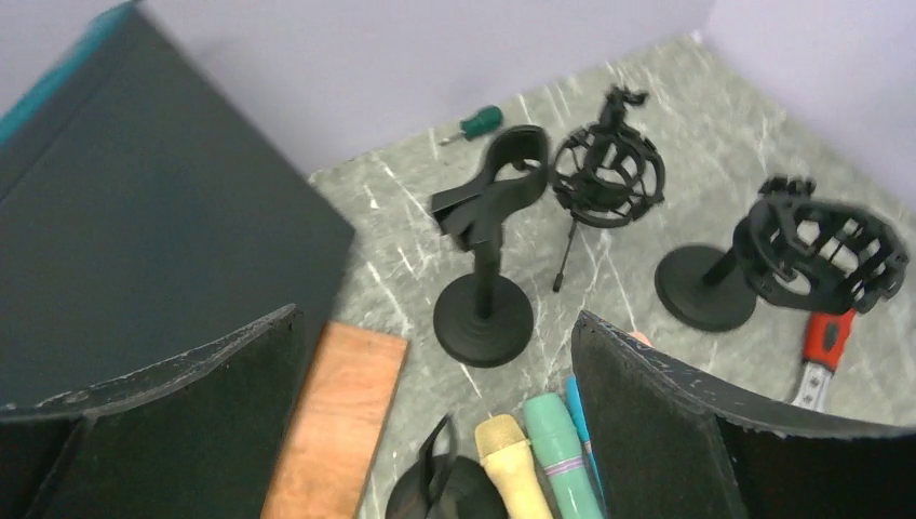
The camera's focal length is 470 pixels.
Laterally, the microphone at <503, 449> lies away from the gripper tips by 47 millimeters right.
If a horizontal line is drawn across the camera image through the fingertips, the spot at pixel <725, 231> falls above it.
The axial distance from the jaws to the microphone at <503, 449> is 50 millimeters.
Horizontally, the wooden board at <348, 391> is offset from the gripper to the left.
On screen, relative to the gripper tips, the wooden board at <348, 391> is lower.
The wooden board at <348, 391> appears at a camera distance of 468 millimeters.
